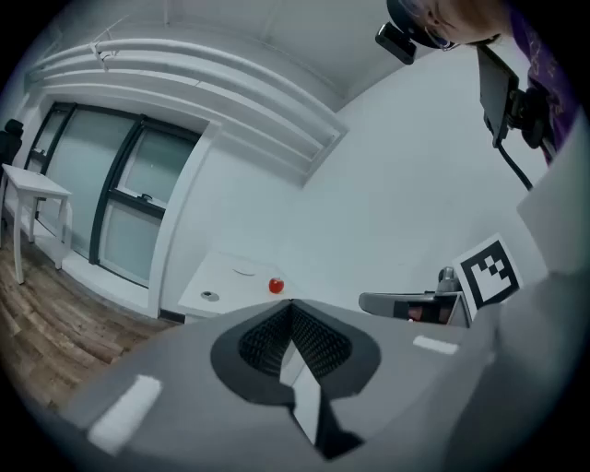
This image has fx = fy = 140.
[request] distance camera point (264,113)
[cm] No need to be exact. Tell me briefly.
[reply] From where the picture was taken, point (264,113) is about 99 cm away.
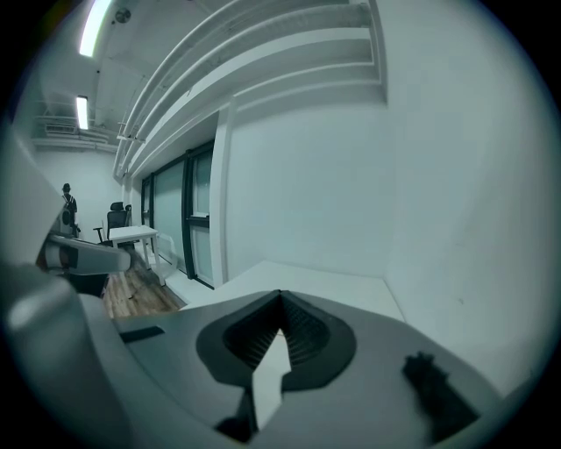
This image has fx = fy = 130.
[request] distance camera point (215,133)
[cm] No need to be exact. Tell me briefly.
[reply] From where the picture was taken, point (215,133) is about 109 cm away.
